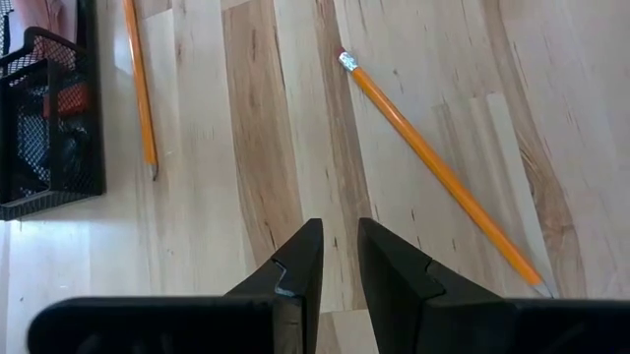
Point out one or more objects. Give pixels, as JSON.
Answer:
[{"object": "black mesh organizer", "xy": [44, 117]}]

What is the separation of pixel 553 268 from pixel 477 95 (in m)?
0.105

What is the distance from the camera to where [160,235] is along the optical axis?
0.234 m

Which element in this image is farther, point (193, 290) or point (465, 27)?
point (193, 290)

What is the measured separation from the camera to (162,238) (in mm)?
233

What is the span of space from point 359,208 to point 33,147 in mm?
282

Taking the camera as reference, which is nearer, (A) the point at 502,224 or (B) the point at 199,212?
(A) the point at 502,224

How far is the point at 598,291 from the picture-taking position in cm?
16.1

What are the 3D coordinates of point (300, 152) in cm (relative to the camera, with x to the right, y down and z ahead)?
(-1.1, -1.8, 21.5)

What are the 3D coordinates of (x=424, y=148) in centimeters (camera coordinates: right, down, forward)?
(6.4, -1.8, 19.0)

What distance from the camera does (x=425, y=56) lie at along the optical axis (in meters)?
0.201

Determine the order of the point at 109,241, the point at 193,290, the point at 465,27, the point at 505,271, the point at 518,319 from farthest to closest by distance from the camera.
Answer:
the point at 109,241
the point at 193,290
the point at 465,27
the point at 505,271
the point at 518,319

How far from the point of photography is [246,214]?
0.218 m

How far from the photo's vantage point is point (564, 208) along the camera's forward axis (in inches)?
6.70

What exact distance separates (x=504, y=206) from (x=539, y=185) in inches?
0.87

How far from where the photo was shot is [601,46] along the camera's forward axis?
17.6 cm

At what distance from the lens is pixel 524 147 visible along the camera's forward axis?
0.179m

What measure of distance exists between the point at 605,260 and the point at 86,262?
34.2 cm
